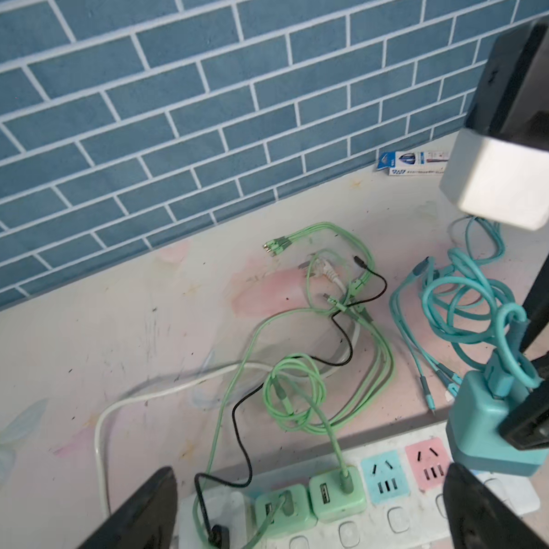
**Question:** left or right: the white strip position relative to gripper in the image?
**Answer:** Right

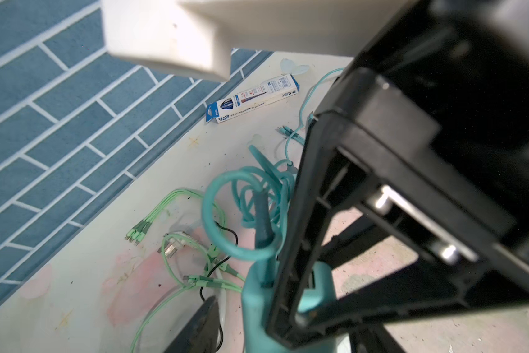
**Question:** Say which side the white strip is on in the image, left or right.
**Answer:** Left

